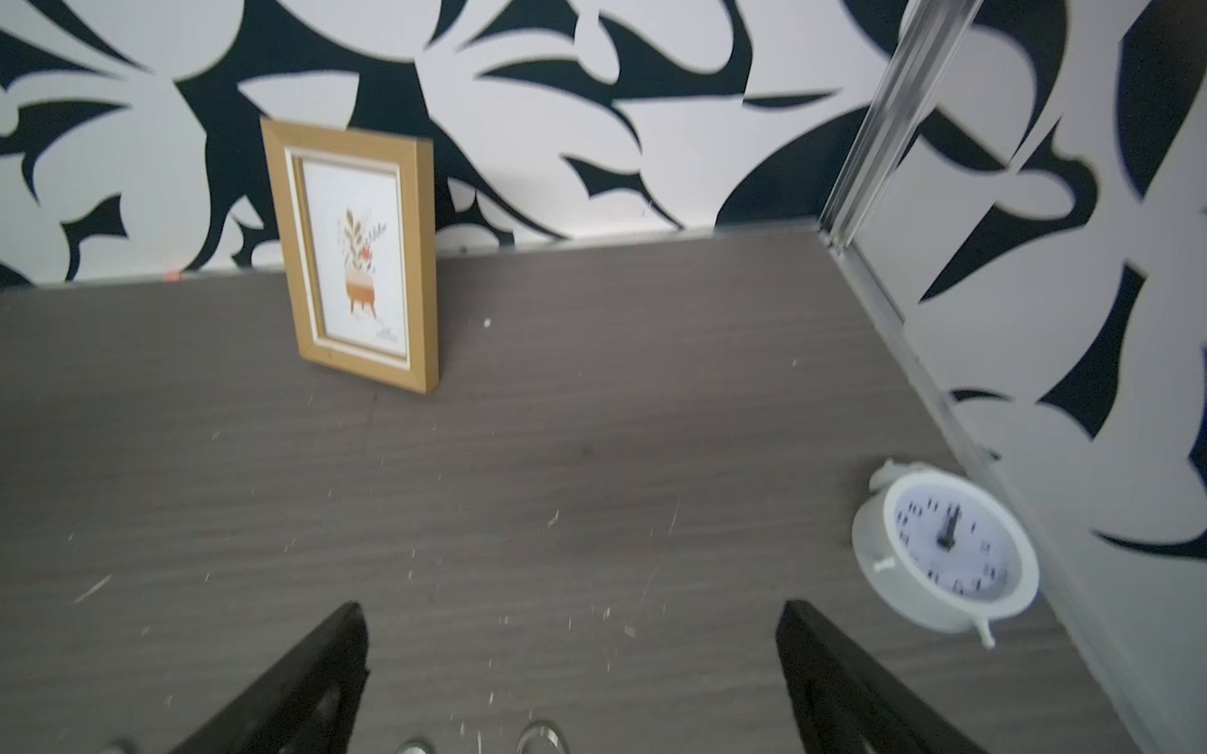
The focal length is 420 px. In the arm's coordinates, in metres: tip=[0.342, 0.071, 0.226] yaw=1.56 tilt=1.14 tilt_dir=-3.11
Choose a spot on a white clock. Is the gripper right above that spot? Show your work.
White clock: at (945, 553)
Where the gripper would land: (601, 699)
Gap right in the image ≈ 0.223 m
Gap up in the image ≈ 0.066 m
Image right, in the arm's axes = (cos(yaw), sin(yaw)) = (cos(1.56), sin(1.56)) = (0.011, 1.000)
Image up, in the arm's axes = (-sin(yaw), cos(yaw)) = (-1.000, 0.011)
Move = gap right × image right + gap up × image up = 0.223 × (0.011, 1.000) + 0.066 × (-1.000, 0.011) = (-0.064, 0.224) m
New position = tip + move = (0.342, 0.071) + (-0.064, 0.224) = (0.278, 0.295) m
Length of the move = √((-0.064)² + 0.224²) = 0.233 m
Lined up (within 0.02 m)? 0.233 ≥ 0.02, so no
